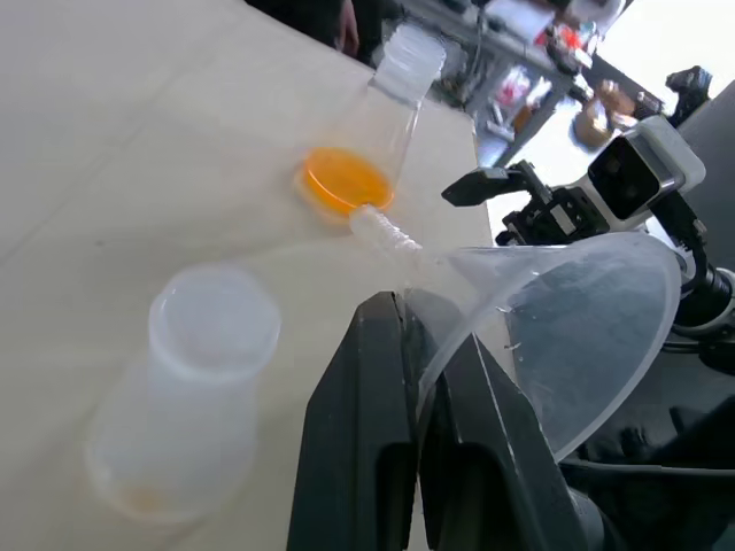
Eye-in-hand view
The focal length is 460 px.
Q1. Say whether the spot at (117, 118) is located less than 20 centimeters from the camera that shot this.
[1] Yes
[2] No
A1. [2]

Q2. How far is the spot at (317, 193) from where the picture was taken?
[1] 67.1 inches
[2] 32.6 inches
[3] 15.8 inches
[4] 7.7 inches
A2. [3]

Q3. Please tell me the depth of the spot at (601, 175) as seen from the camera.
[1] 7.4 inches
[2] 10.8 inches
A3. [2]

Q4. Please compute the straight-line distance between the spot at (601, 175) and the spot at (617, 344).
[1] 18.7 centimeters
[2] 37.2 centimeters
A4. [1]

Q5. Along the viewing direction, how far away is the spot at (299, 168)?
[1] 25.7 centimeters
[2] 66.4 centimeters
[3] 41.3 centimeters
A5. [3]

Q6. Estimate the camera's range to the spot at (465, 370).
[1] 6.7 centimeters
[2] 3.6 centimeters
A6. [1]

